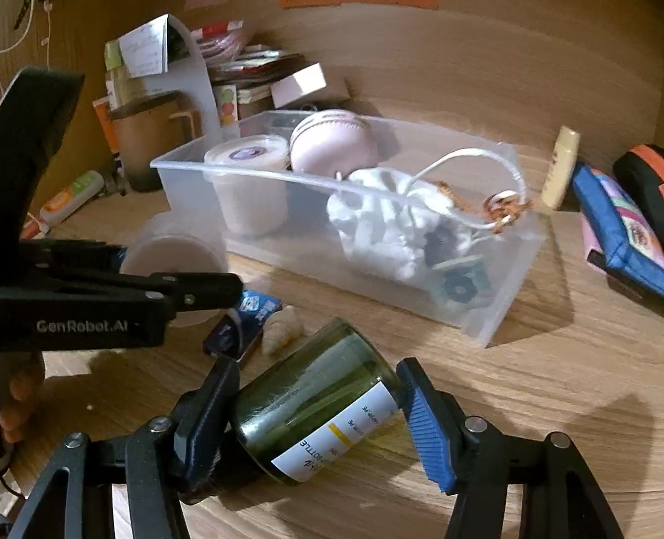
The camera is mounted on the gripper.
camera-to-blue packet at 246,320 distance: 16.8cm
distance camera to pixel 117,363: 14.7cm
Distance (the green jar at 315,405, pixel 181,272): 9.6cm
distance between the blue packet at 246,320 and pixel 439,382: 11.1cm
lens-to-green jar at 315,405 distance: 8.3cm
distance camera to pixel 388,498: 10.1cm
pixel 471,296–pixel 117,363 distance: 20.8cm
